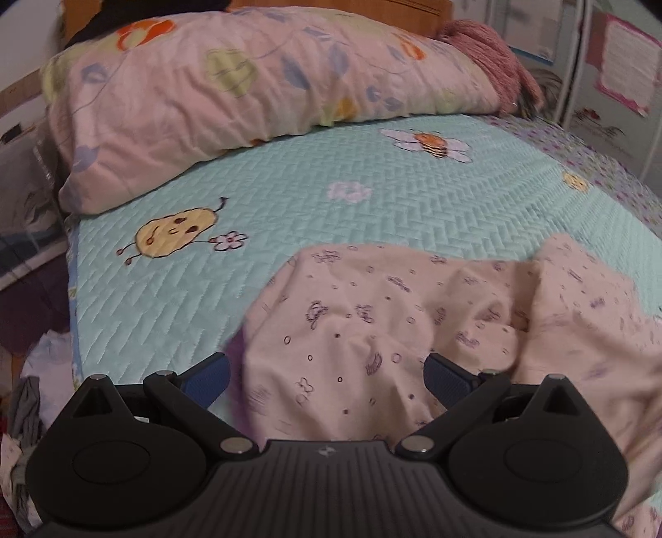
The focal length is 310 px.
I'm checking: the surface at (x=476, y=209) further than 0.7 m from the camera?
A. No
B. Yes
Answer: A. No
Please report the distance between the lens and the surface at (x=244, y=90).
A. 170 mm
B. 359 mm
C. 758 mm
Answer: B. 359 mm
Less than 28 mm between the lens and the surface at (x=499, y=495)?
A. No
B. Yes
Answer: A. No
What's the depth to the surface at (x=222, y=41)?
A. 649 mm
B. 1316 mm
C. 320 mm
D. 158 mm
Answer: C. 320 mm
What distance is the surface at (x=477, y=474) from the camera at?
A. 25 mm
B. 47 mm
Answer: B. 47 mm
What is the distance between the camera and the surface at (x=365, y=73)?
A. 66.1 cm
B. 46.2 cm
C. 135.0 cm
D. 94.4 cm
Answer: B. 46.2 cm
